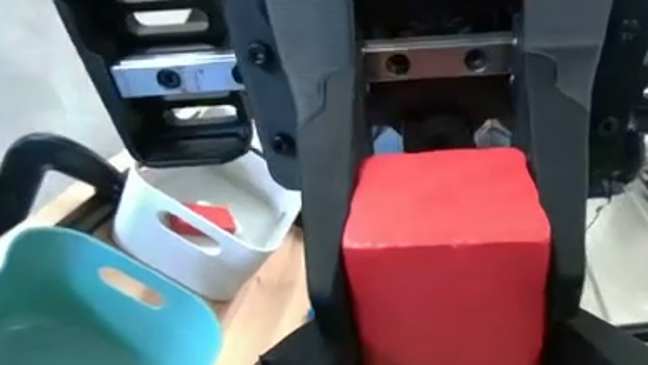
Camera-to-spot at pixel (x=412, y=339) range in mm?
89 mm.

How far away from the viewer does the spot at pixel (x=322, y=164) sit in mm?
108 mm.

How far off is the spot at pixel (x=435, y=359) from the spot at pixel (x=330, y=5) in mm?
84 mm.

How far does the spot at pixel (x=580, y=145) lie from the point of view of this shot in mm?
101 mm.

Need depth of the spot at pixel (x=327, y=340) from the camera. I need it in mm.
82 mm.

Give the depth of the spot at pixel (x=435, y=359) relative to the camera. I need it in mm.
90 mm.

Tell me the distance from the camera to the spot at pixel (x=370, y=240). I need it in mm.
85 mm.

